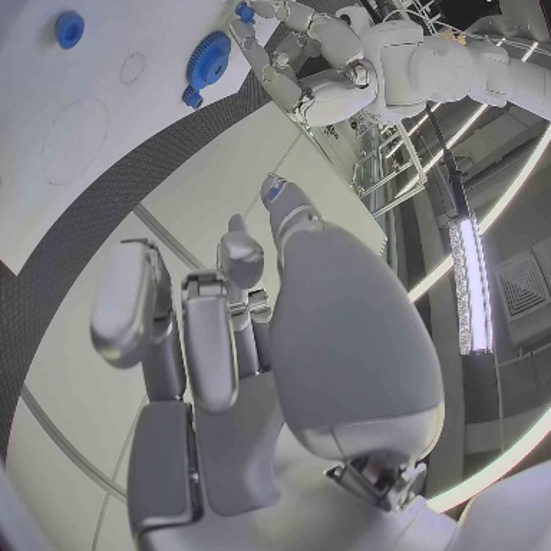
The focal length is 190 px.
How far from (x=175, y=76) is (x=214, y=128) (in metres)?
0.246

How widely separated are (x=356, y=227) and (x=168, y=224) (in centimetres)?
102.2

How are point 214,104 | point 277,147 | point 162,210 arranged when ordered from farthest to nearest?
1. point 277,147
2. point 162,210
3. point 214,104

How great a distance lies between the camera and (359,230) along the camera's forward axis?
1122 mm

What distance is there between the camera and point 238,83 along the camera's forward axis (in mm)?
275

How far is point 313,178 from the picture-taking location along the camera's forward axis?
959 millimetres

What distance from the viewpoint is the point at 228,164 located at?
0.778 m

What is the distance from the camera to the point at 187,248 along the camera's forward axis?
74.8cm

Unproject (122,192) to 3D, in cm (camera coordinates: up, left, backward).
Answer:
(8.4, 21.2, -21.0)

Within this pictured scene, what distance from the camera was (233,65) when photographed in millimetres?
210

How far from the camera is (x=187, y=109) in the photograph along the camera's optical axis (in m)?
0.209

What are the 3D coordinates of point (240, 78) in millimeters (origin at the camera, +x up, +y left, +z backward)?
(268, 67, -260)

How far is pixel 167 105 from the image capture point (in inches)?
6.58

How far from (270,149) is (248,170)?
0.140 meters

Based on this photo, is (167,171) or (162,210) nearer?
(167,171)

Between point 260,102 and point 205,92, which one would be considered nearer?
point 205,92

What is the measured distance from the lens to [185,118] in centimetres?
23.0

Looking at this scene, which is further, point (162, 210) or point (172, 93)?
point (162, 210)

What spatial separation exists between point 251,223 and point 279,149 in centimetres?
32.6

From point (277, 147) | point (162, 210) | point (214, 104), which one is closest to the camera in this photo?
point (214, 104)

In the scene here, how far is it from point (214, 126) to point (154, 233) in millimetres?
483

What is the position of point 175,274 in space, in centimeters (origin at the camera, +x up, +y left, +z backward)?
(-0.3, 40.2, -72.8)

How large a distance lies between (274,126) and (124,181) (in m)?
0.829
